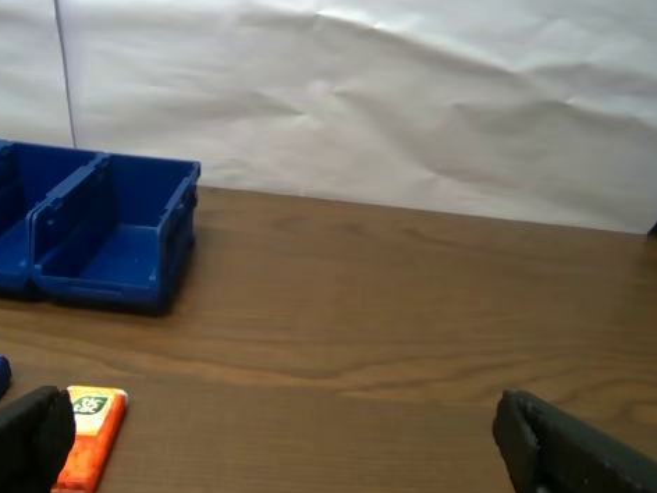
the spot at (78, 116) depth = 531mm
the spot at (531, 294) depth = 490mm
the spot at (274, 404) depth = 306mm
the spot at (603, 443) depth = 77mm
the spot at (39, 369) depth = 294mm
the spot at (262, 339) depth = 362mm
